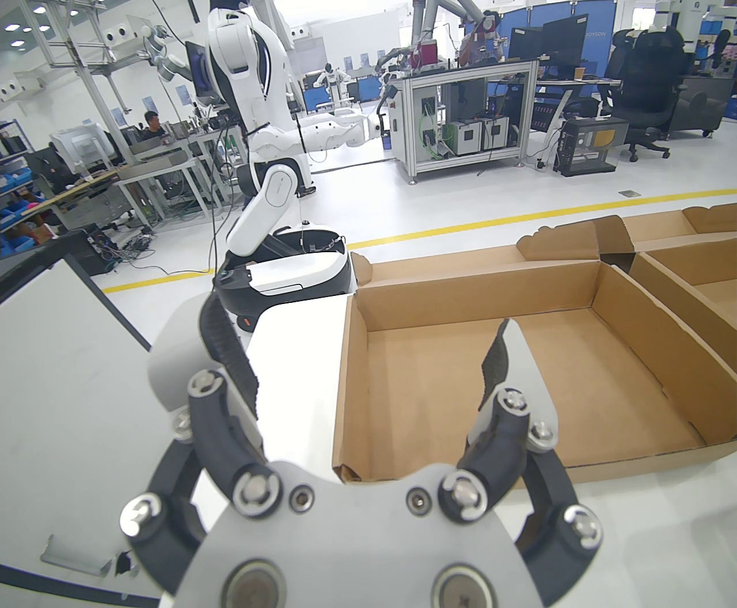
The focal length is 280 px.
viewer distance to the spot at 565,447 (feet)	0.8
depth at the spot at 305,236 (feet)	5.3
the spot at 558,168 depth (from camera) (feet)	8.1
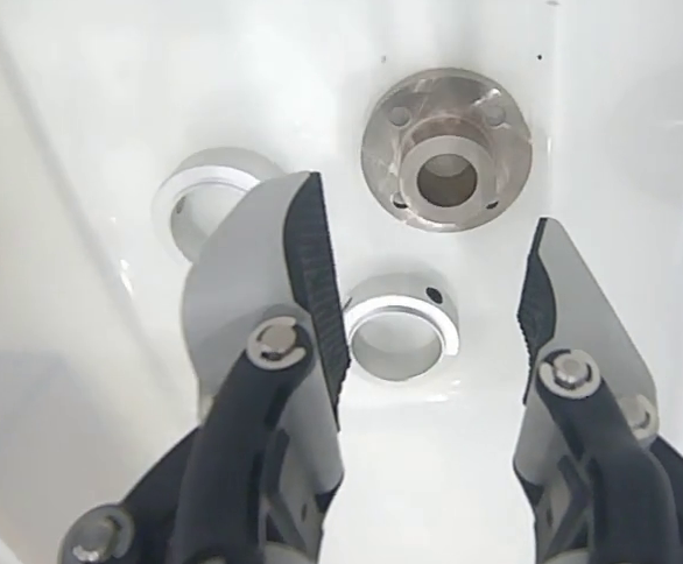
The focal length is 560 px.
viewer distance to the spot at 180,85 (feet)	0.6
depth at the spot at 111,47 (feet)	0.6
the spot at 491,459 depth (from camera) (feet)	0.9
